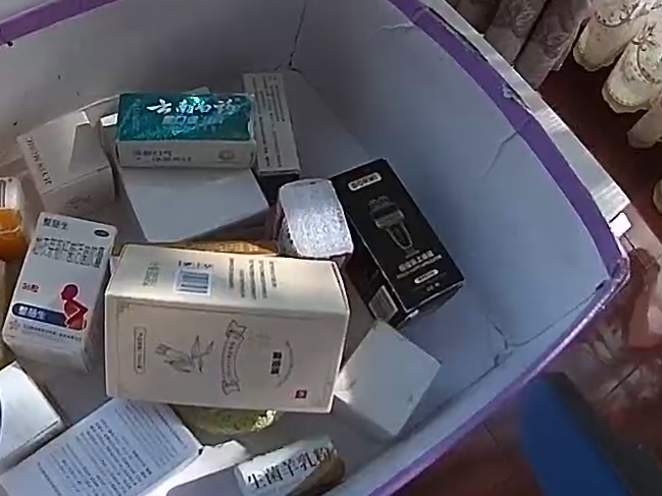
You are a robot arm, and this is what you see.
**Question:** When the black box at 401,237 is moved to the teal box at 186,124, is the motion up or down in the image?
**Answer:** up

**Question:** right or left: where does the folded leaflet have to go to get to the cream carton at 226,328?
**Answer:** right

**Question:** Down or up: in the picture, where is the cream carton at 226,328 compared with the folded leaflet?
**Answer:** up

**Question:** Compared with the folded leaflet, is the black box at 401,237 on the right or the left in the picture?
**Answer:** right

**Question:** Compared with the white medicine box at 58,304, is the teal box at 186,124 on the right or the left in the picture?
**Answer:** right

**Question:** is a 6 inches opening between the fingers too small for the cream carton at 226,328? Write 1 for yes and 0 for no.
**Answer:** 0

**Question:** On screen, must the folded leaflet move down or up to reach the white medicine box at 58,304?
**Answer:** up

